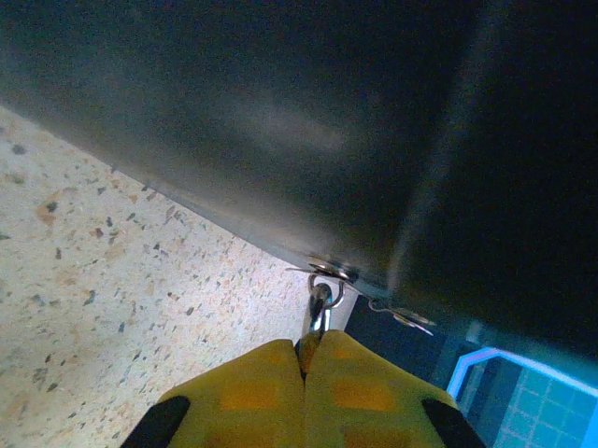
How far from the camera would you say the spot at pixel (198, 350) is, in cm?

around 14.1 centimeters

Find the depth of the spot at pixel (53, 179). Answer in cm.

around 6.3 centimeters

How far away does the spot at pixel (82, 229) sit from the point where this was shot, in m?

around 0.073 meters

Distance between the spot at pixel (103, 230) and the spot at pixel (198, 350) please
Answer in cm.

around 8.0 centimeters

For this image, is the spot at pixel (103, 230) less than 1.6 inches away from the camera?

nope

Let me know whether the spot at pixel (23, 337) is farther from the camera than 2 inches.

yep

